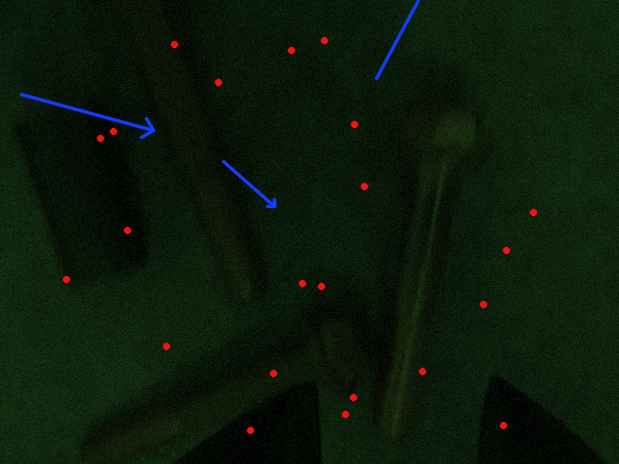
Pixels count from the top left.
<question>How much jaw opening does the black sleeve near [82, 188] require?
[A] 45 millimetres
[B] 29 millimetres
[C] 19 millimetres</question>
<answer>C</answer>
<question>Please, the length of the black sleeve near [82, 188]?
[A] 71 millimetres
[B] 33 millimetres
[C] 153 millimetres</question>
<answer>B</answer>
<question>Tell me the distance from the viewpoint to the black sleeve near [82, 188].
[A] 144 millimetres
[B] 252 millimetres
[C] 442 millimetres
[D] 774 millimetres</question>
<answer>A</answer>
